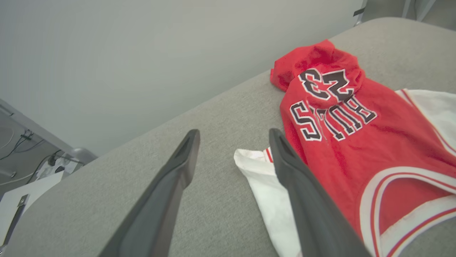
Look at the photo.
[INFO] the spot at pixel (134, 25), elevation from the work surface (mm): 150
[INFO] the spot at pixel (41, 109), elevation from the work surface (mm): 61
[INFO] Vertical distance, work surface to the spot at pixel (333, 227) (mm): 160
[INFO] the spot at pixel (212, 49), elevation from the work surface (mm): 18
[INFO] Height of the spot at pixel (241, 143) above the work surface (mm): 0
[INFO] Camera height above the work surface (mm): 227
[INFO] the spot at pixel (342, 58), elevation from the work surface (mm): 41
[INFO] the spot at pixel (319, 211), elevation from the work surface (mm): 158
